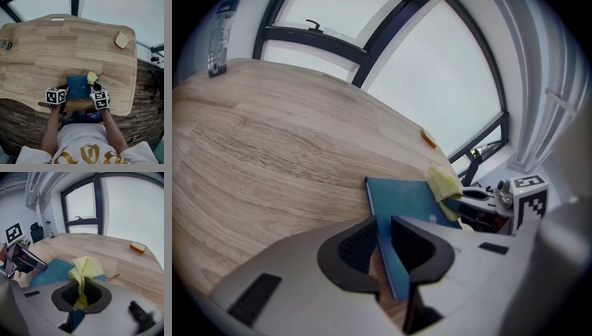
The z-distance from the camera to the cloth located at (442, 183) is 174 mm.
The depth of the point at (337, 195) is 103 mm.
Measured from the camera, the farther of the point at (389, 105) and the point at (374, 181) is the point at (389, 105).
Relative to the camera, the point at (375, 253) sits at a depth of 84 mm.
